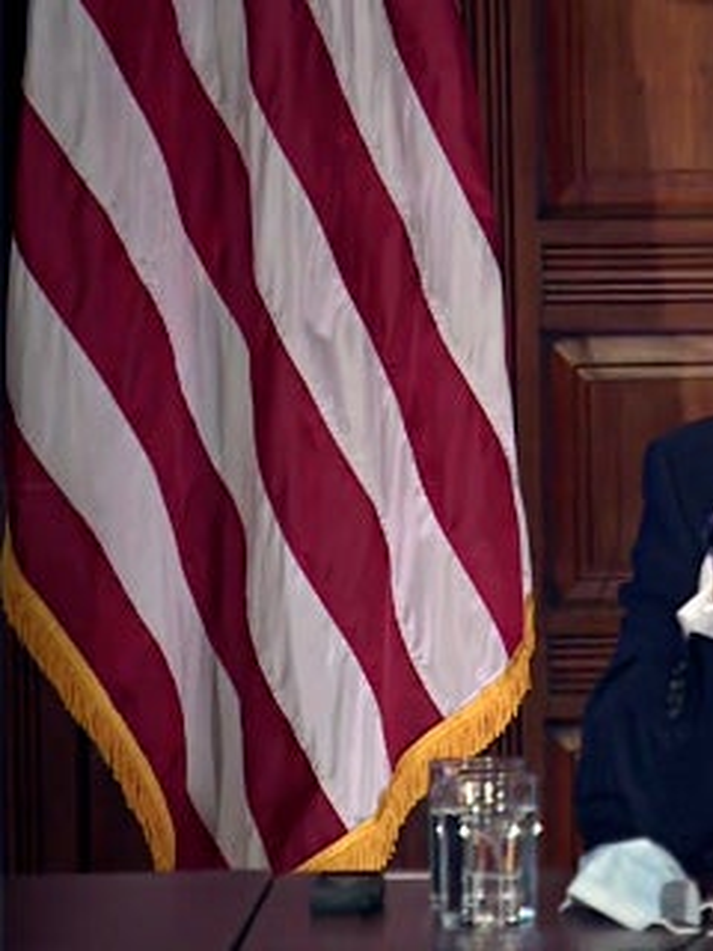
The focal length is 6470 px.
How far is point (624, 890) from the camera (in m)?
6.309
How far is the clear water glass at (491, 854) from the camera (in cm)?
637.9
